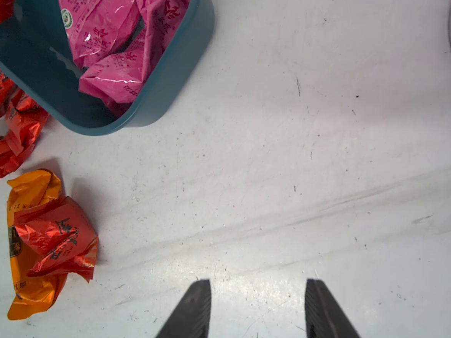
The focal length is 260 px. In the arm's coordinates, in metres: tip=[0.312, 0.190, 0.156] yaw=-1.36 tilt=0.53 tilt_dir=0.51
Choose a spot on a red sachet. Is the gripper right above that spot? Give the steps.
Red sachet: pixel (54, 228)
Spot straight below the gripper: (288, 216)
Offset right in the image ≈ -0.203 m
Offset up in the image ≈ -0.012 m
Image right, in the arm's axes = (cos(yaw), sin(yaw)) = (cos(-1.36), sin(-1.36)) = (0.209, -0.978)
Image up, in the arm's axes = (-sin(yaw), cos(yaw)) = (0.978, 0.209)
Move = offset right × image right + offset up × image up = -0.203 × (0.209, -0.978) + (-0.012) × (0.978, 0.209) = (-0.054, 0.196) m
Target = tip + move = (0.312, 0.190) + (-0.054, 0.196) = (0.258, 0.386) m
Distance to move = √((-0.054)² + 0.196²) = 0.203 m
Lined up (within 0.02 m)? 0.203 ≥ 0.02, so no
